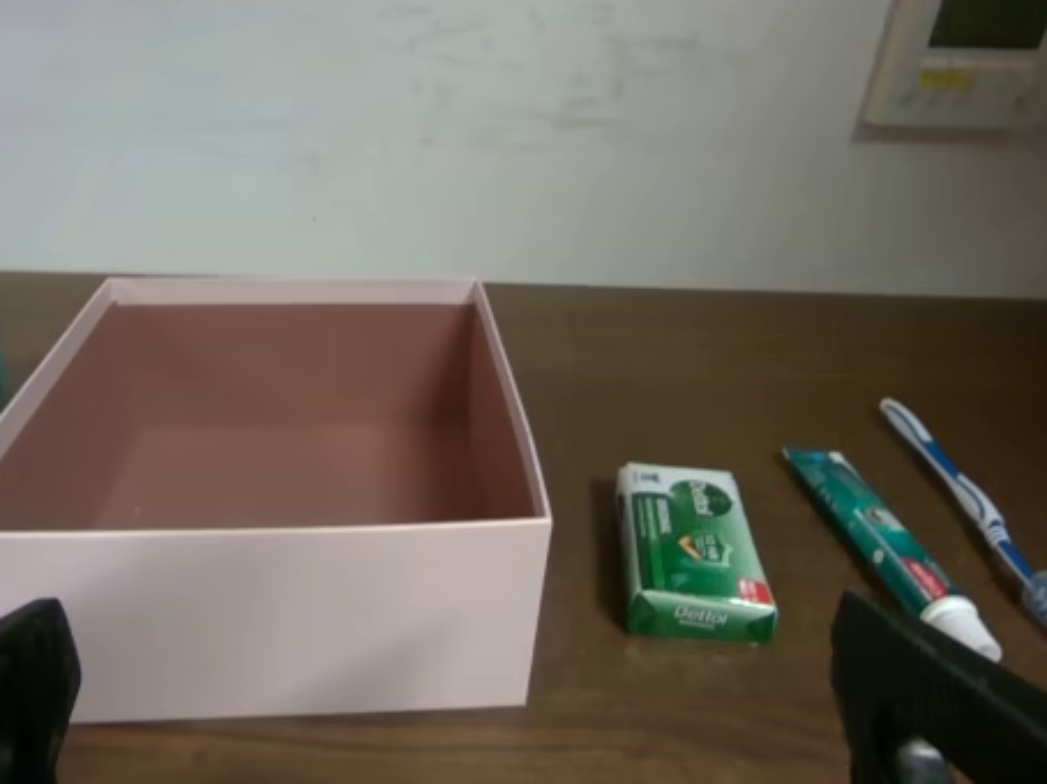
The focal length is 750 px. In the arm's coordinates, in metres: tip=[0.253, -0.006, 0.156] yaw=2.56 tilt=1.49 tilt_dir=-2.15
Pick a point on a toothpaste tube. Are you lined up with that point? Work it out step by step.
Toothpaste tube: pixel (847, 499)
Spot straight below the gripper: below the picture
Offset right in the picture ≈ 0.208 m
Offset up in the picture ≈ 0.226 m
Picture right, in the arm's axes = (cos(yaw), sin(yaw)) = (cos(2.56), sin(2.56)) = (-0.836, 0.549)
Picture up, in the arm's axes = (-sin(yaw), cos(yaw)) = (-0.549, -0.836)
Move = offset right × picture right + offset up × picture up = 0.208 × (-0.836, 0.549) + 0.226 × (-0.549, -0.836) = (-0.298, -0.075) m
New position = tip + move = (0.253, -0.006) + (-0.298, -0.075) = (-0.045, -0.081) m
Length of the move = √((-0.298)² + (-0.075)²) = 0.307 m
Lined up (within 0.02 m)? 0.307 ≥ 0.02, so no
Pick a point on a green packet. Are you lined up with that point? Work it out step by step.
Green packet: pixel (695, 573)
Spot straight below the gripper: below the picture
Offset right in the picture ≈ 0.110 m
Offset up in the picture ≈ 0.160 m
Picture right, in the arm's axes = (cos(yaw), sin(yaw)) = (cos(2.56), sin(2.56)) = (-0.836, 0.549)
Picture up, in the arm's axes = (-sin(yaw), cos(yaw)) = (-0.549, -0.836)
Move = offset right × picture right + offset up × picture up = 0.110 × (-0.836, 0.549) + 0.160 × (-0.549, -0.836) = (-0.180, -0.073) m
New position = tip + move = (0.253, -0.006) + (-0.180, -0.073) = (0.073, -0.079) m
Length of the move = √((-0.180)² + (-0.073)²) = 0.194 m
Lined up (within 0.02 m)? 0.194 ≥ 0.02, so no
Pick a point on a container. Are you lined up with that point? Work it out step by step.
Container: pixel (247, 480)
Spot straight below the gripper: below the picture
Offset right in the picture ≈ -0.094 m
Offset up in the picture ≈ 0.246 m
Picture right, in the arm's axes = (cos(yaw), sin(yaw)) = (cos(2.56), sin(2.56)) = (-0.836, 0.549)
Picture up, in the arm's axes = (-sin(yaw), cos(yaw)) = (-0.549, -0.836)
Move = offset right × picture right + offset up × picture up = -0.094 × (-0.836, 0.549) + 0.246 × (-0.549, -0.836) = (-0.056, -0.257) m
New position = tip + move = (0.253, -0.006) + (-0.056, -0.257) = (0.197, -0.263) m
Length of the move = √((-0.056)² + (-0.257)²) = 0.263 m
Lined up (within 0.02 m)? 0.263 ≥ 0.02, so no
